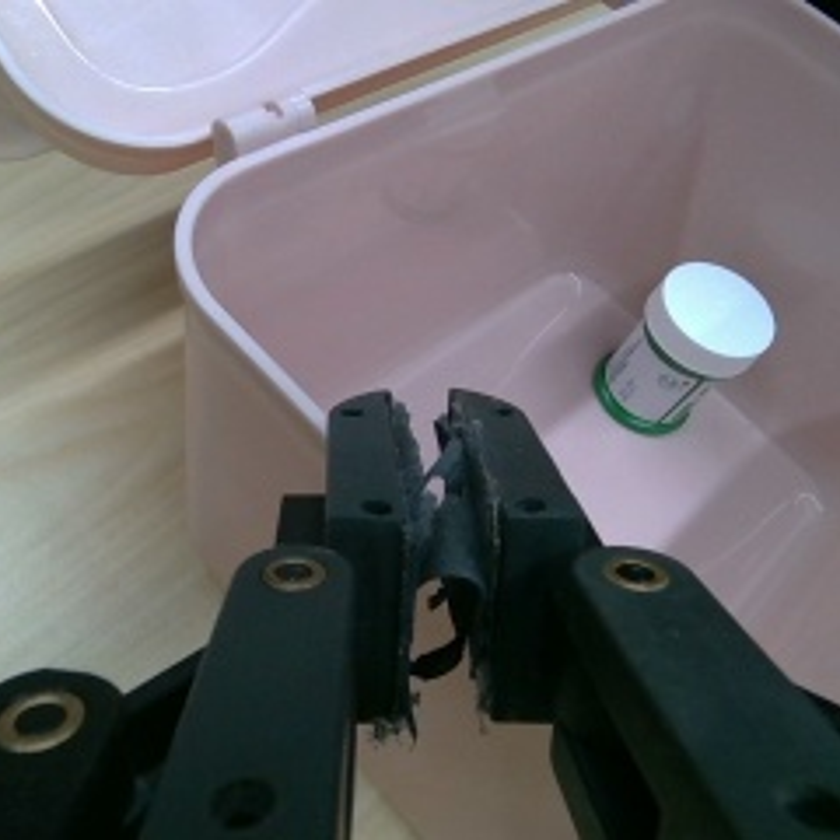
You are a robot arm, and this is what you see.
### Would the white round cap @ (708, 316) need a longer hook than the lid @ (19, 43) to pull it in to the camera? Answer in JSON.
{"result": "yes"}

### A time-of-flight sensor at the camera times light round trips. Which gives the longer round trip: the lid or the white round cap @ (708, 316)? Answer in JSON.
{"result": "the white round cap"}

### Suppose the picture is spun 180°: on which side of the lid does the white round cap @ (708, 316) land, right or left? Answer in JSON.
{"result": "left"}

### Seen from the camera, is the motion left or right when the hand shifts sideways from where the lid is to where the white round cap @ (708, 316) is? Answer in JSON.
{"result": "right"}

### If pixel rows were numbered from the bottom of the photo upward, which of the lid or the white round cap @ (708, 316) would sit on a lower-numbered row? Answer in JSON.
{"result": "the white round cap"}

